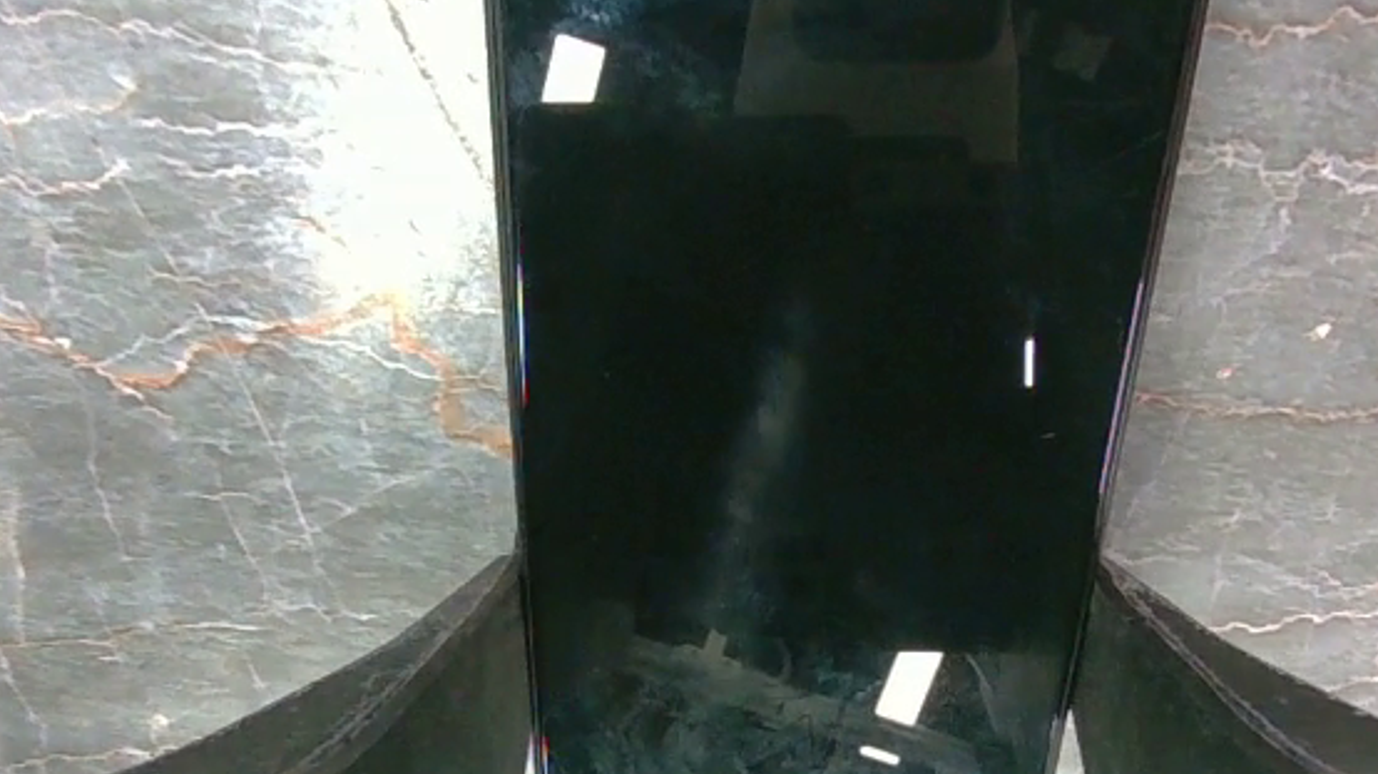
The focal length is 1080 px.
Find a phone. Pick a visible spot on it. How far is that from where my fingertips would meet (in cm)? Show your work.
Where the fingertips would meet: at (809, 582), depth ~ 14.9 cm
Phone: at (832, 190), depth ~ 11.7 cm
Forward = object depth - fingertip depth = 11.7 - 14.9 = -3.2 cm
Right of the fingertips ~ 0.3 cm
Down from the fingertips ~ -4.6 cm
Total distance = sqrt(forward**2 + right**2 + down**2) = sqrt((-3.2)**2 + 0.3**2 + (-4.6)**2) = 5.6 cm
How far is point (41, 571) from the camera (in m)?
0.151
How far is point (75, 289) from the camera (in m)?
0.130
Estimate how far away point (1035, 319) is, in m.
0.122
